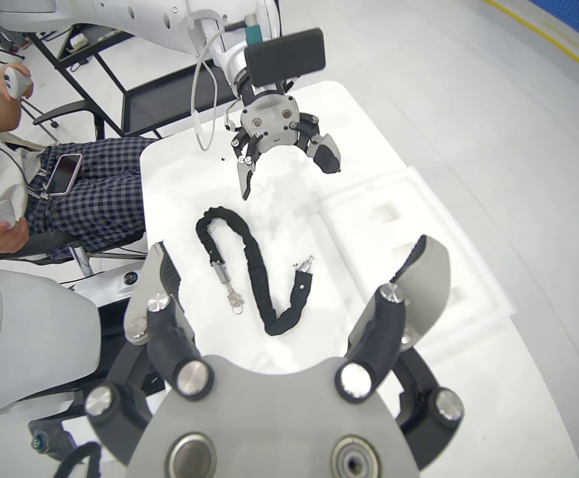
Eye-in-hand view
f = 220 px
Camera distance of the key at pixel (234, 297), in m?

0.411 meters

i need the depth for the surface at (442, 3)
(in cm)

175.7 centimeters

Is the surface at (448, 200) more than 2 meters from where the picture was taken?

nope

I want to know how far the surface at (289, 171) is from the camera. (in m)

0.503 meters

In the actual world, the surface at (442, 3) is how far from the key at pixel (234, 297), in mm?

3001 millimeters

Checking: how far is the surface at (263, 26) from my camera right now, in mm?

268 millimeters

